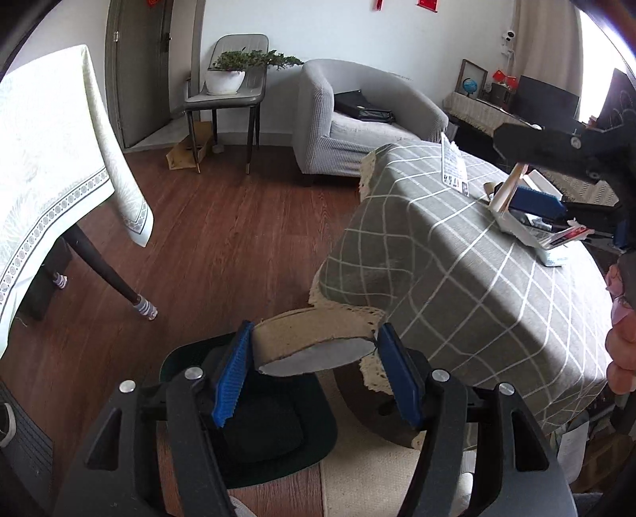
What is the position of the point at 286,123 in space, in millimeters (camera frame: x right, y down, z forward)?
(-195, -934, 1425)

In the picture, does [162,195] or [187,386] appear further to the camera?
[162,195]

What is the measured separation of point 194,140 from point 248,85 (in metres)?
0.467

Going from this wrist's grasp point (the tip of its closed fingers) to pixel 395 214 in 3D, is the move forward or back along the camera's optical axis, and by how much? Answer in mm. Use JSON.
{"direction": "forward", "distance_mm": 83}

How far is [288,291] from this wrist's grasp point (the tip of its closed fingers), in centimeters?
62.3

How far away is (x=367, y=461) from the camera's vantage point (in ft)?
1.394

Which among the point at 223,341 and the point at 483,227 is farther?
the point at 223,341

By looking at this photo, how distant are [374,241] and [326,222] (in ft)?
2.540

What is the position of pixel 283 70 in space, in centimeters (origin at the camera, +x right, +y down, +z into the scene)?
(-20.2, -117.9, 114.3)

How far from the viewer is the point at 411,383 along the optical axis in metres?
0.071

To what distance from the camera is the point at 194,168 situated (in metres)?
1.234

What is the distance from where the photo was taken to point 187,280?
28.08 inches

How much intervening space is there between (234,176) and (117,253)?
0.717m

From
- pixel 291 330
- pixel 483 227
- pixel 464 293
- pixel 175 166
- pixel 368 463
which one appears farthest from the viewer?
pixel 175 166

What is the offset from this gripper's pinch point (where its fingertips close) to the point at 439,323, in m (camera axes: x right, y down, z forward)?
(0.093, 0.010, 0.033)

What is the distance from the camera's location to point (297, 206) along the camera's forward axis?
41.73 inches

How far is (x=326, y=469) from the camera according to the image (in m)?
0.409

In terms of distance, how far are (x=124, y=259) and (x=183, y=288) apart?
1.076ft

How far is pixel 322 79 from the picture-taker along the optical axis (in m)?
0.808

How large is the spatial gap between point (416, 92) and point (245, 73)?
97.4 cm

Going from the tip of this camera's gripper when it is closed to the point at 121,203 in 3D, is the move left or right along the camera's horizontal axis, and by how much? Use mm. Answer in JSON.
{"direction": "left", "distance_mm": 359}

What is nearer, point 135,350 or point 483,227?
point 483,227

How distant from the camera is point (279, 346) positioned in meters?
0.101

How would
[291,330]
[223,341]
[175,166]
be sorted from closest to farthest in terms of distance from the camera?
[291,330] < [223,341] < [175,166]

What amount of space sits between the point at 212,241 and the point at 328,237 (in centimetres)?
44.0

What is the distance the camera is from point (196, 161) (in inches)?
45.50

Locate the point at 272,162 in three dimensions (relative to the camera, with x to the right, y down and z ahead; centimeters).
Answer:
(-26.2, -60.4, 134.9)
